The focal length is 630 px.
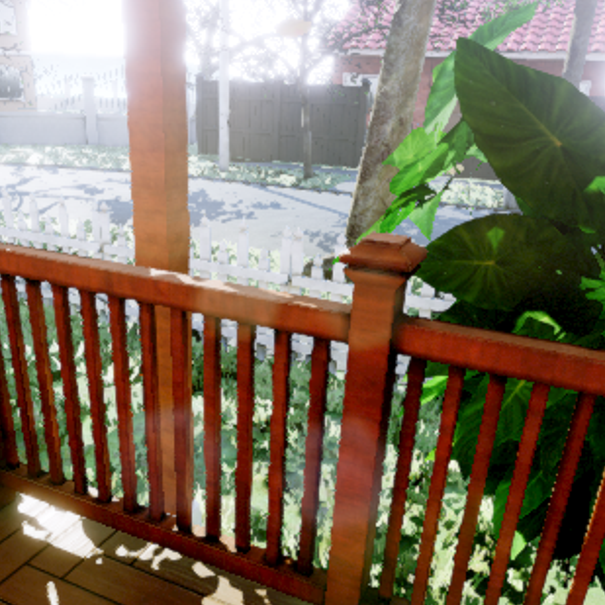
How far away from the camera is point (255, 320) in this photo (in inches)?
56.4

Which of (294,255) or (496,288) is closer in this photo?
(496,288)

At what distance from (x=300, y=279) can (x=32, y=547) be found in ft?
11.9

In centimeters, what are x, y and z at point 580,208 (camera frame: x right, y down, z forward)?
(61, -20, 144)

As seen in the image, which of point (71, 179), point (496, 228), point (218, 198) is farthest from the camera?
point (71, 179)

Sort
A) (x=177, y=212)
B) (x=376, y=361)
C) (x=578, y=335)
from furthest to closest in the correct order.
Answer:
1. (x=177, y=212)
2. (x=578, y=335)
3. (x=376, y=361)

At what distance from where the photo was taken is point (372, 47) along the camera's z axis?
24.7 meters

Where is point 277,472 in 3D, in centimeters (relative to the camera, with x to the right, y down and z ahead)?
(-7, 44, 155)

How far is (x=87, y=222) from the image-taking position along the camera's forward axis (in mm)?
11304

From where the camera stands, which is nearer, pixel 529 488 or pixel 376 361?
pixel 376 361

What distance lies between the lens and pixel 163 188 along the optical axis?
2476mm

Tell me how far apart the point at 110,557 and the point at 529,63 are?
2473 cm

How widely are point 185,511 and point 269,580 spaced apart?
1.00ft

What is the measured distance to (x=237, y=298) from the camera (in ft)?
4.72

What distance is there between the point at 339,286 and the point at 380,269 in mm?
3905

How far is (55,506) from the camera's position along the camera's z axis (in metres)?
1.92

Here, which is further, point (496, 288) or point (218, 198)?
point (218, 198)

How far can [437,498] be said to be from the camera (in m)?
1.38

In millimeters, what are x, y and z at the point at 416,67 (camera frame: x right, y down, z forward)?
(1286, -2642, 7604)

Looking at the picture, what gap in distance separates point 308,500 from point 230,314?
509 mm

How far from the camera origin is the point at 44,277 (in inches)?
65.6

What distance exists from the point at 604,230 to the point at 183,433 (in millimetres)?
1155

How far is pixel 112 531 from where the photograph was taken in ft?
6.53
